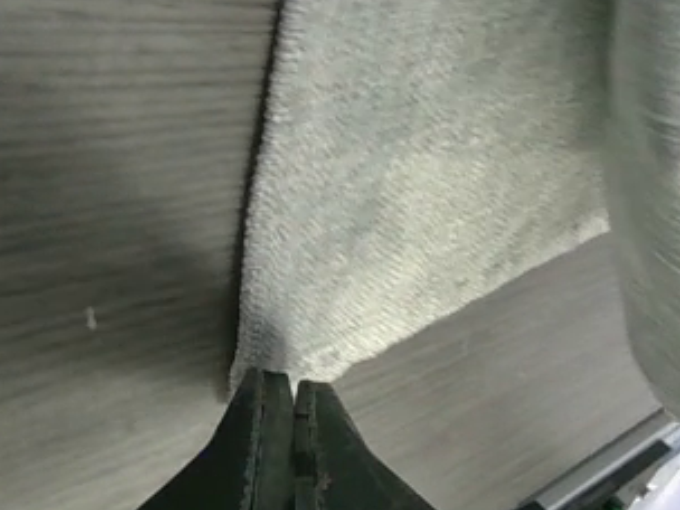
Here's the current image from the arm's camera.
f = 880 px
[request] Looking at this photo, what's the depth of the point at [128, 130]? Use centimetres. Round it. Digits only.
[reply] 10
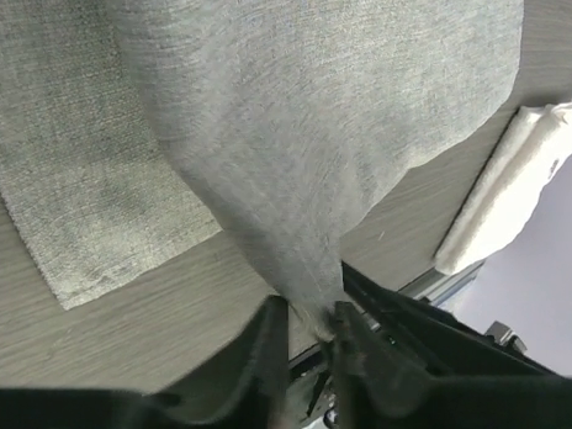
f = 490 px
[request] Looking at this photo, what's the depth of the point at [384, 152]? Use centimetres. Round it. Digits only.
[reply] 23
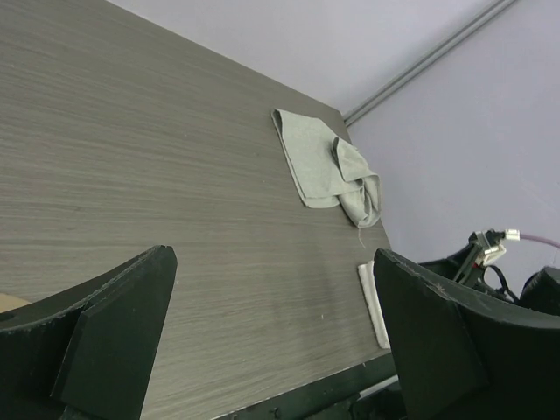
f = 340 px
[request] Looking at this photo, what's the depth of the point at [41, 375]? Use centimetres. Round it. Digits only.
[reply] 7
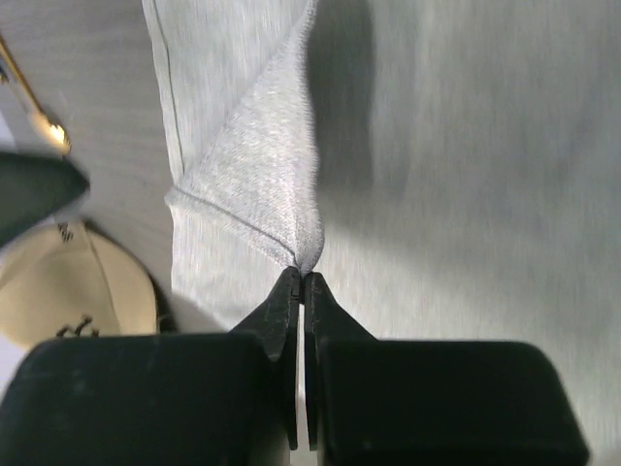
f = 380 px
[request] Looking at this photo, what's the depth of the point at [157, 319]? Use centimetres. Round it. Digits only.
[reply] 37
